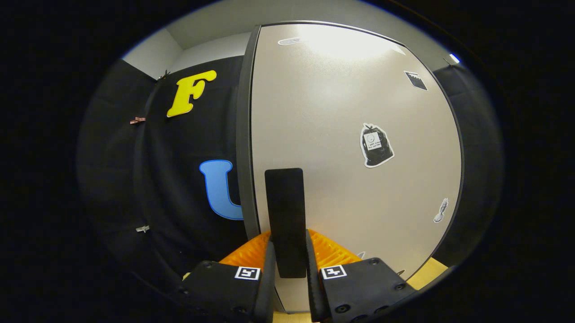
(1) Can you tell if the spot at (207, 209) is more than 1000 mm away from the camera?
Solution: No.
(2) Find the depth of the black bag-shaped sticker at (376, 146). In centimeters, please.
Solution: I'd estimate 13.2 cm.
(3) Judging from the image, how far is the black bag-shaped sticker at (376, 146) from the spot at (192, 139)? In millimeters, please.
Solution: I'd say 671 mm.
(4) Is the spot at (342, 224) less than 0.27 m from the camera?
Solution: Yes.
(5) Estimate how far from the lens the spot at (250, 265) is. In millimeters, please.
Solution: Roughly 70 mm from the viewpoint.
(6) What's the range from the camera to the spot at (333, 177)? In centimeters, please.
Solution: Maybe 13.5 cm.
